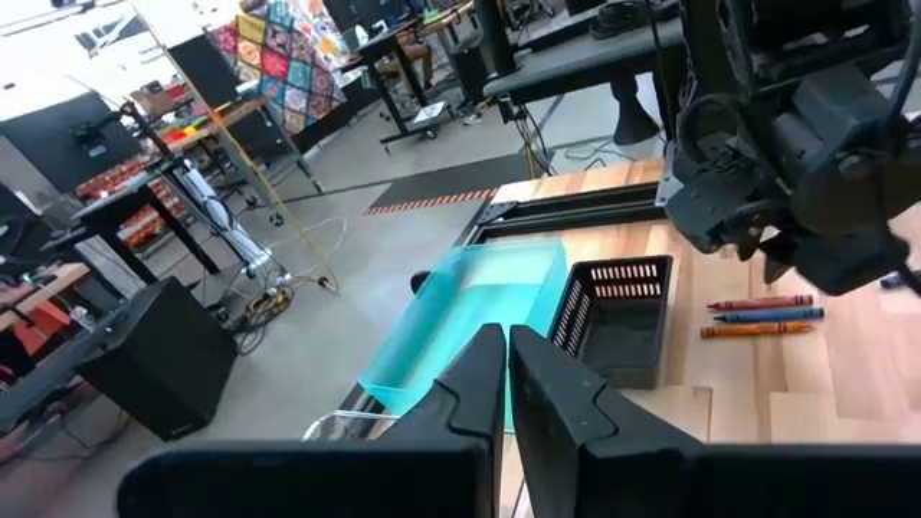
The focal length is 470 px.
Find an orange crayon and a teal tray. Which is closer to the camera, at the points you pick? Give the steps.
Orange crayon: at (772, 328), depth ~ 43.6 cm
Teal tray: at (497, 282), depth ~ 68.5 cm
Comparison: 43.6 < 68.5
Closer to the camera: orange crayon
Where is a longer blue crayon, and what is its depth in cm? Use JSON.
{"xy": [797, 314], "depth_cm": 43.7}
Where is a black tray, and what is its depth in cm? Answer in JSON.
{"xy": [609, 321], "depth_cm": 53.4}
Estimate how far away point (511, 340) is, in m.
0.097
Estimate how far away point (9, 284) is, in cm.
226.5
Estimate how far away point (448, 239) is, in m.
2.787
